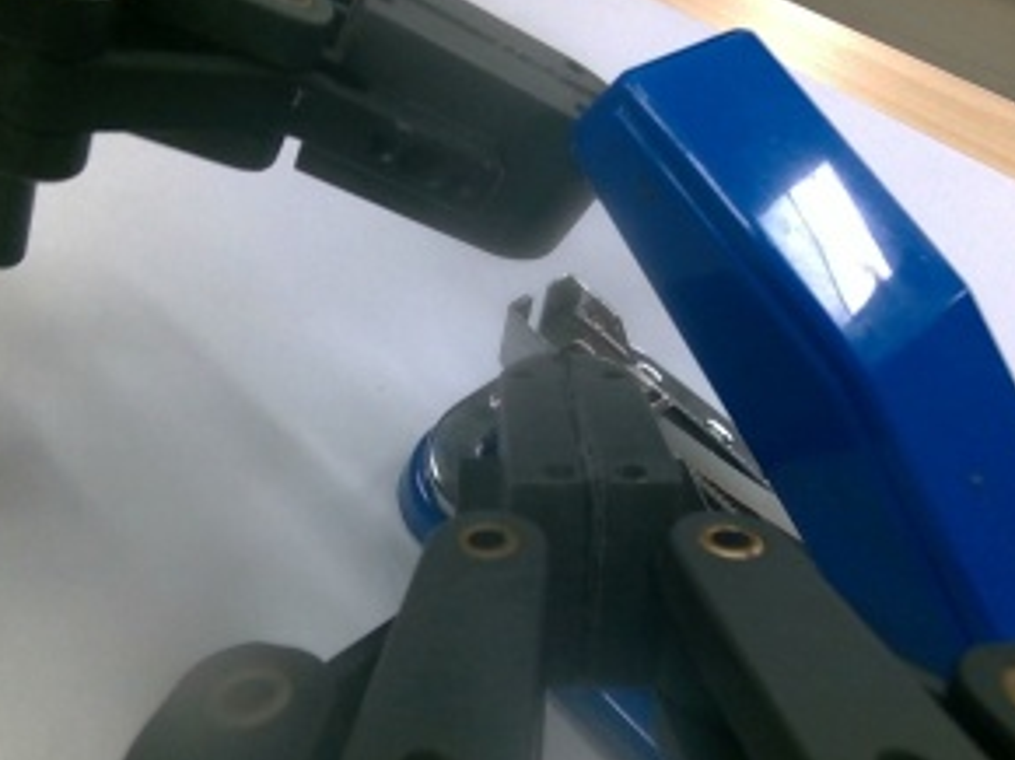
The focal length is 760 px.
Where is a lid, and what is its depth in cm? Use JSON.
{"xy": [834, 334], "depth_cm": 8.0}
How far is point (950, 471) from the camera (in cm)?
8.4
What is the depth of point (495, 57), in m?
0.093
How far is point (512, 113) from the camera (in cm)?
9.4
